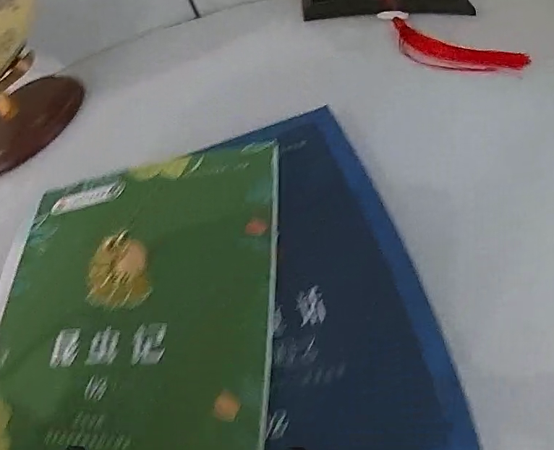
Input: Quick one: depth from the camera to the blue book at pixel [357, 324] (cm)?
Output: 18.8 centimetres.
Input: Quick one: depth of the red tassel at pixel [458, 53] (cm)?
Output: 30.4 centimetres.
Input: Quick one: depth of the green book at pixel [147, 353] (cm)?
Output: 18.8 centimetres.
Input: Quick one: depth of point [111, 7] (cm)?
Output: 40.9 centimetres.
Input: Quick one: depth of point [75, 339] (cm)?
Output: 20.2 centimetres.
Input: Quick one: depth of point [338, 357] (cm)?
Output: 18.1 centimetres.
